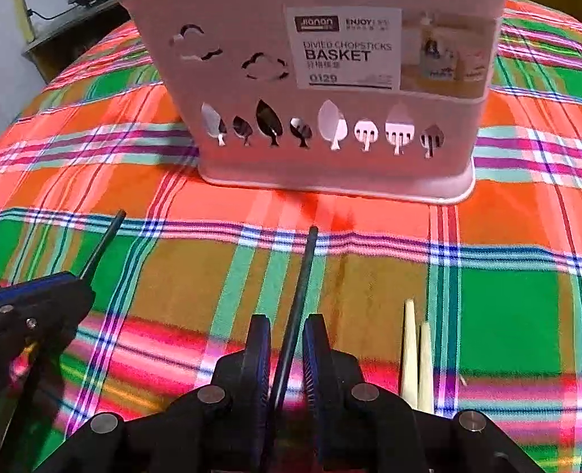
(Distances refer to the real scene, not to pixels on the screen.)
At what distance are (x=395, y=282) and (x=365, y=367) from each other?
0.116ft

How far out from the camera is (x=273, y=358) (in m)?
0.122

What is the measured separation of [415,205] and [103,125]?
0.234 metres

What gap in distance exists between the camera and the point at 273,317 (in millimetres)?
132

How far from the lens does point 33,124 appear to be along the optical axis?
282 millimetres

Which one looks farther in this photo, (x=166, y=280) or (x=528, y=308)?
(x=166, y=280)

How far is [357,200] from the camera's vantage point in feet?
0.513

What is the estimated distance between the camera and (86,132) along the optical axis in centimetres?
23.7

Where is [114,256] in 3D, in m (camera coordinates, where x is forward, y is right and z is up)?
(0.163, -0.090, -0.010)

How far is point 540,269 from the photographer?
118 mm

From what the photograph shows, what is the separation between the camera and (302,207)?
160mm

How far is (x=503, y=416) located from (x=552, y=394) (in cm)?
2.3

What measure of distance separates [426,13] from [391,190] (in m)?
0.083

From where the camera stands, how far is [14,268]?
173 millimetres

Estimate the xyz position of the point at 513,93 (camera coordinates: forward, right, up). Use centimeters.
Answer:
(18.3, 14.9, 9.5)

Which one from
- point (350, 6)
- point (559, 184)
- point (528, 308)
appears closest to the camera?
point (350, 6)

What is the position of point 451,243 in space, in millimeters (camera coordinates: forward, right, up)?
(135, 67, -3)

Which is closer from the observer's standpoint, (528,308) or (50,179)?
(528,308)

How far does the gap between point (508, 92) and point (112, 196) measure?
0.852 feet

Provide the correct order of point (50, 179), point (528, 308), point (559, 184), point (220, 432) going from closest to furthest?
point (220, 432) → point (528, 308) → point (559, 184) → point (50, 179)

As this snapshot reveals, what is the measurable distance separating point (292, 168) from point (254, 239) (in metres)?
0.038

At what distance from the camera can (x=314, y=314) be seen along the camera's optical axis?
119 millimetres

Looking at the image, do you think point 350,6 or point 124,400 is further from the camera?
point 124,400
